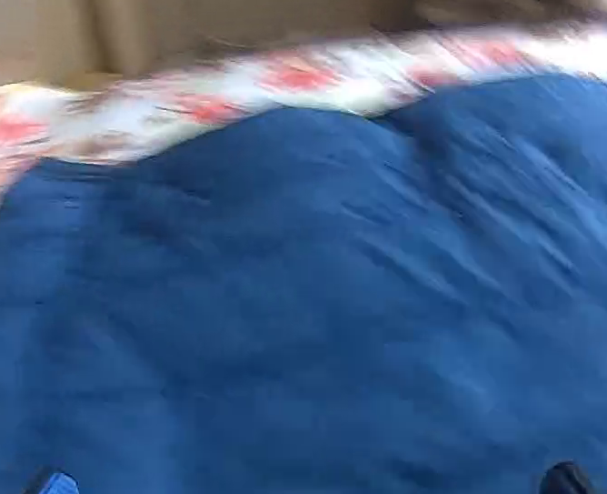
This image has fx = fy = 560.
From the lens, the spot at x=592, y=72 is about 20.2 inches away.
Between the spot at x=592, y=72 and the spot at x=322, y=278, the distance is 19.1 inches.
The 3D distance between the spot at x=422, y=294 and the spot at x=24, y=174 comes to 9.7 inches.
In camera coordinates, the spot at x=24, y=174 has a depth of 11.9 inches.
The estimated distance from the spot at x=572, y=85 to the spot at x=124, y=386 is 11.1 inches.
